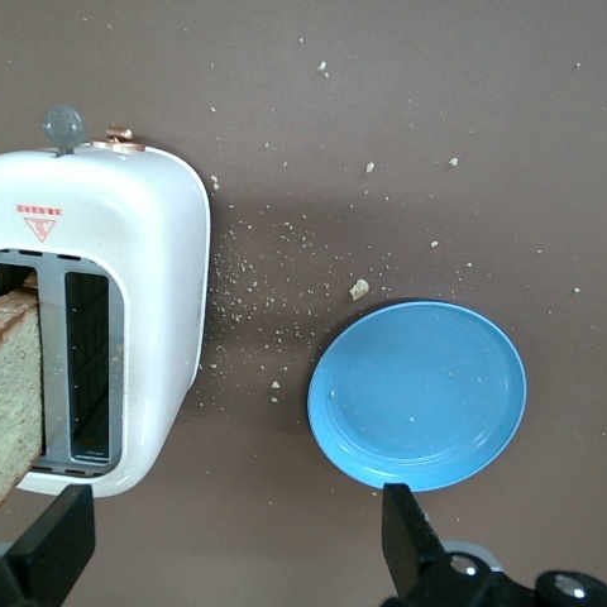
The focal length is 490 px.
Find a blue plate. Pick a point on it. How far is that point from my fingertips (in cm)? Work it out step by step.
Where the fingertips would meet: pixel (240, 494), depth ≈ 16.4 cm
Blue plate: pixel (419, 392), depth ≈ 46.6 cm
Ahead = object depth − fingertip depth = 46.6 − 16.4 = 30.2 cm
Right of the fingertips ≈ 15.1 cm
Down from the fingertips ≈ 1.7 cm
Total distance = √(ahead² + right² + down²) = √(30.2² + 15.1² + 1.7²) = 33.8 cm
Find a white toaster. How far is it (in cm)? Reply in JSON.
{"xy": [159, 253], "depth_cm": 27.8}
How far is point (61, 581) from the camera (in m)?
0.128
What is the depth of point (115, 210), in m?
0.261
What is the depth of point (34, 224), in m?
0.263
